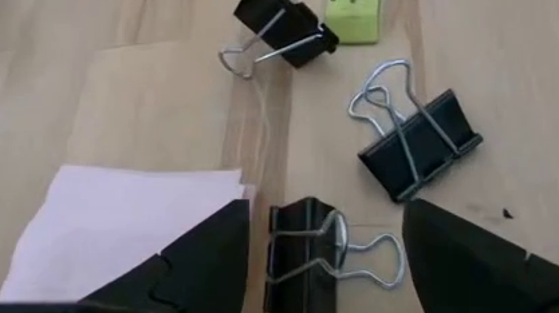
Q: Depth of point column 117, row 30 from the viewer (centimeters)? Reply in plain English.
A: About 19.7 cm from the camera.
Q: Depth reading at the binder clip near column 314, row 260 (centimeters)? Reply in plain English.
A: Roughly 13.1 cm from the viewpoint.
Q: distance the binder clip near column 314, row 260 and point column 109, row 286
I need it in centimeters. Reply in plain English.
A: 7.6 cm
